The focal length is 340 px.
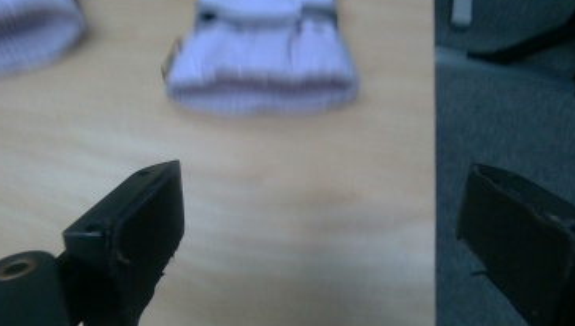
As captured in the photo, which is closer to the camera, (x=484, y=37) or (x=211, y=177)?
(x=211, y=177)

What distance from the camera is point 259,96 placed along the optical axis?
209 mm

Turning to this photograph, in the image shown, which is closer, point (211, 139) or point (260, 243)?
point (260, 243)

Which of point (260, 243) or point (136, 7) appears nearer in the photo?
point (260, 243)

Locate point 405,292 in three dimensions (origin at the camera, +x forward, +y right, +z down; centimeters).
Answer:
(16.0, 5.5, 6.1)

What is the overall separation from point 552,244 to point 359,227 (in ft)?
0.38

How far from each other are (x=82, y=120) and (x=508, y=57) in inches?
50.90

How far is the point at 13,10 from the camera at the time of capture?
0.21m

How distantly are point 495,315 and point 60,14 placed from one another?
909 millimetres

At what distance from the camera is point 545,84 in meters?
1.13

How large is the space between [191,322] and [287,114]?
130mm

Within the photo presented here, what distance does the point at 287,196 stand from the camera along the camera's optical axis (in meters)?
0.19

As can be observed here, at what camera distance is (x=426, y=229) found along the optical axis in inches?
7.03

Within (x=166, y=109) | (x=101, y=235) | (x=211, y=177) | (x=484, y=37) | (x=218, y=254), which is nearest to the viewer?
(x=101, y=235)

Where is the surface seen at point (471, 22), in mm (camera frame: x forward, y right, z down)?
(1310, 707, -538)

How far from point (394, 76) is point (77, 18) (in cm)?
22.5

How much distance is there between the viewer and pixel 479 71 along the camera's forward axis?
115.4 centimetres

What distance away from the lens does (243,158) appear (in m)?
0.20

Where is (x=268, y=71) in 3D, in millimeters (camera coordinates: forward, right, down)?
(195, -11, -52)

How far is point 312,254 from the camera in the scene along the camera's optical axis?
0.17m

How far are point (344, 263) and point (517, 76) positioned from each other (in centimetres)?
127.8

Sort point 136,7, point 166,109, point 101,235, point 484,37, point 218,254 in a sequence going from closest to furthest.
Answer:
1. point 101,235
2. point 218,254
3. point 166,109
4. point 136,7
5. point 484,37

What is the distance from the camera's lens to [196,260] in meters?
0.17
